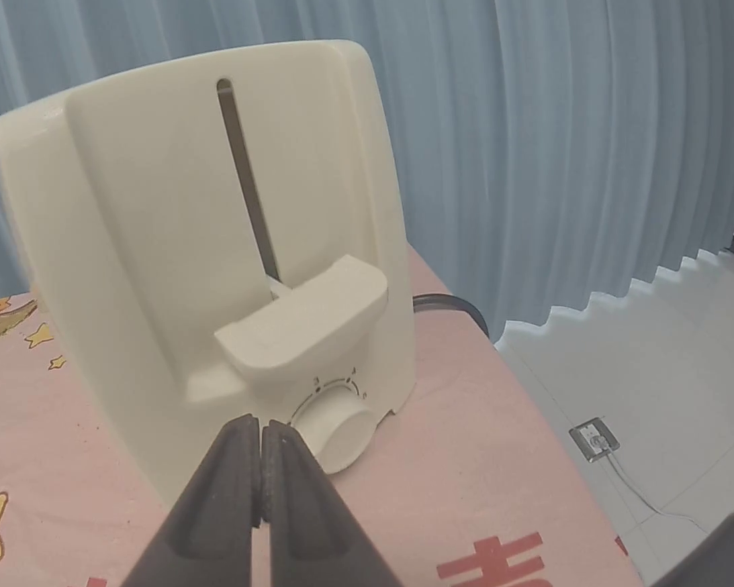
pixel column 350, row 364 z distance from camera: 5 inches
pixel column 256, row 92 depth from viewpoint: 3 inches
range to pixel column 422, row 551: 5 inches
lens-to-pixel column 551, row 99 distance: 33 inches
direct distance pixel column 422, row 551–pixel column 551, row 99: 41 inches
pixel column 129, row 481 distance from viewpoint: 5 inches
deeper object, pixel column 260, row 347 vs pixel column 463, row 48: pixel column 463, row 48
